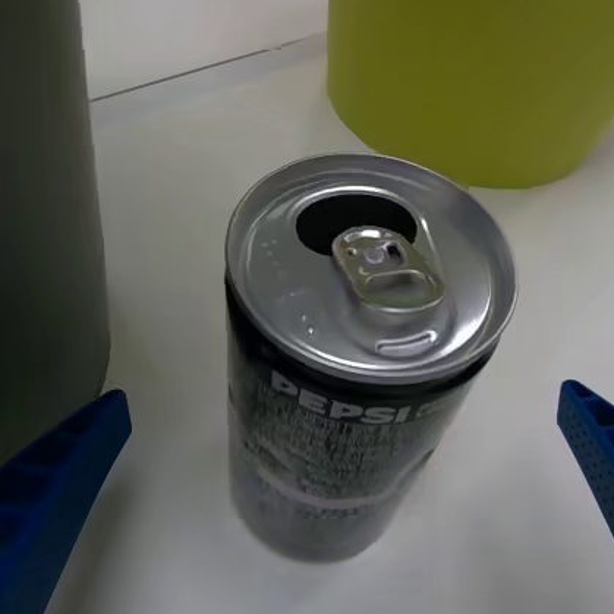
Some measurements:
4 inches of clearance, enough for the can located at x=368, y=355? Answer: Yes.
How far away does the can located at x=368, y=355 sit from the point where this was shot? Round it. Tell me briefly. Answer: The can located at x=368, y=355 has a depth from the camera of 4 inches.
